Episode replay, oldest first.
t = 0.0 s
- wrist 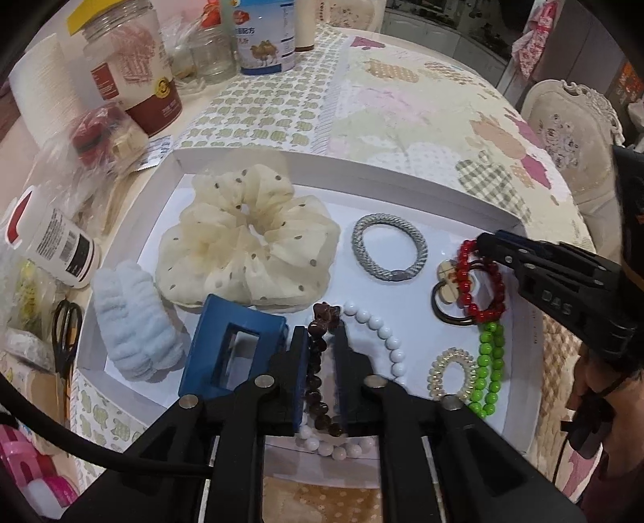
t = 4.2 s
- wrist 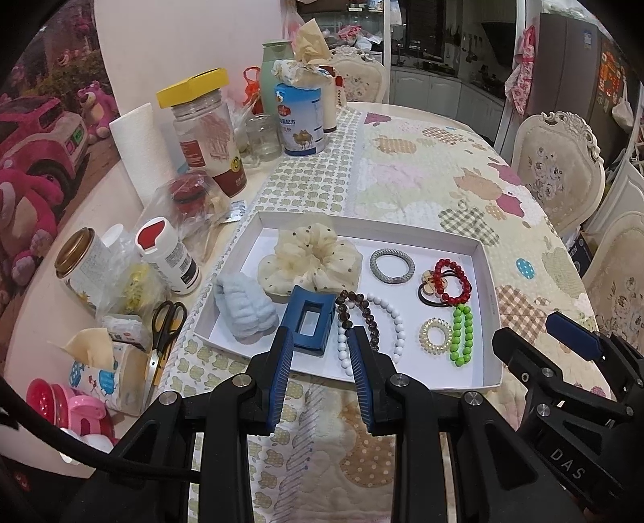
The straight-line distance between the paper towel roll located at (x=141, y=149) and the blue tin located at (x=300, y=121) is 12.9 inches.
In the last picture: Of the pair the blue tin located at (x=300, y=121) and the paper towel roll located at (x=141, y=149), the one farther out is the blue tin.
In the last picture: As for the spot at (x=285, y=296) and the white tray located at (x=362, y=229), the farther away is the white tray located at (x=362, y=229).
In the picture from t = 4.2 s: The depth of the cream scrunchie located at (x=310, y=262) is 11.7 inches.
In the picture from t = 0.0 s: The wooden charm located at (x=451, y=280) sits 6.7 inches from the camera.
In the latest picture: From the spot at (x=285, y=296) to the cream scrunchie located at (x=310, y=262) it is 2.0 inches.
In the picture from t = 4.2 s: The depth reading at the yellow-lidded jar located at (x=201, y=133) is 13.3 inches.
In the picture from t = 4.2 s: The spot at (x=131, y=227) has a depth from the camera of 13.8 inches.
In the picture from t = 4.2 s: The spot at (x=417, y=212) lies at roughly 15.4 inches from the camera.
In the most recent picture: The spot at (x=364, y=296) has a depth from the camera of 11.7 inches.
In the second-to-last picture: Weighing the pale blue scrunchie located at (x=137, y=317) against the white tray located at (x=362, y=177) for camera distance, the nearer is the pale blue scrunchie.
